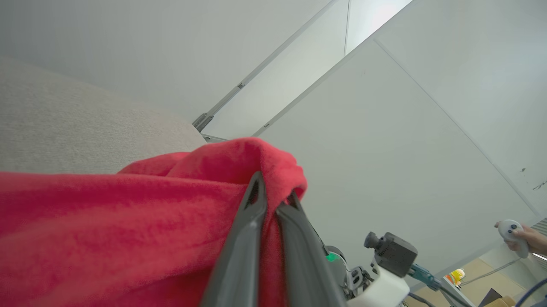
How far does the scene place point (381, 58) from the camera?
0.838 metres

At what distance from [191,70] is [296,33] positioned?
1.813 feet

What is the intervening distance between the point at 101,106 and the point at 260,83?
3.304 feet

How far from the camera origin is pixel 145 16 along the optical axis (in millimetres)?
606

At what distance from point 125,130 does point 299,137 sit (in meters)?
0.677

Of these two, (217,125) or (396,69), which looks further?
(217,125)

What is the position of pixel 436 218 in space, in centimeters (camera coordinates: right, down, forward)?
(69.4, 24.0, 86.8)

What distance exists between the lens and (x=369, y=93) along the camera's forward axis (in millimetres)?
864

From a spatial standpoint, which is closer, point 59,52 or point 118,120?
point 118,120

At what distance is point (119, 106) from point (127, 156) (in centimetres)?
15.7

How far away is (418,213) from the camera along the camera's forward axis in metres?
0.880

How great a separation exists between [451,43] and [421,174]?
20.84 inches

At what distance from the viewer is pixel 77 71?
2.014 feet

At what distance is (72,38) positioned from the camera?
20.98 inches

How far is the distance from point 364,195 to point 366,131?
0.914 feet

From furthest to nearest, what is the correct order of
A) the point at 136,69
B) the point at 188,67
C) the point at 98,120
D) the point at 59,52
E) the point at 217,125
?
1. the point at 217,125
2. the point at 188,67
3. the point at 136,69
4. the point at 59,52
5. the point at 98,120

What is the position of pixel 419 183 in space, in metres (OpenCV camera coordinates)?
(0.616, 0.090, 0.868)

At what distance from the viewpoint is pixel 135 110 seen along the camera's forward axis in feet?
1.507

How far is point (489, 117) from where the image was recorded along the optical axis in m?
0.780

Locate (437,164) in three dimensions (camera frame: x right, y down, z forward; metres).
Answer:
(0.676, 0.007, 0.845)

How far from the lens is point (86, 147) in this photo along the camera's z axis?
0.903ft

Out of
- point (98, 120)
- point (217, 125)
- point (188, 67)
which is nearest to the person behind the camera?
point (98, 120)

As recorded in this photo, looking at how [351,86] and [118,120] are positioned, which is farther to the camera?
[351,86]
